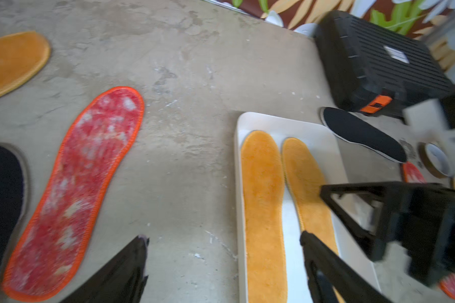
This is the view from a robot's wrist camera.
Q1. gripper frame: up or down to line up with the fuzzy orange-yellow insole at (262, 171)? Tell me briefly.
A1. The gripper should go down.

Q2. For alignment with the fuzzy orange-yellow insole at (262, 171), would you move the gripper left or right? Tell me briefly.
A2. From what I can see, right.

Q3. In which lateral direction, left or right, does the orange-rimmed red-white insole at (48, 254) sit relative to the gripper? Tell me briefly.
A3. Left.

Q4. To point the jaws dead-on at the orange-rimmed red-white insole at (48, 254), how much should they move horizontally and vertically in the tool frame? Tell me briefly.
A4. You'd move 0.174 m to the left and 0.072 m down.

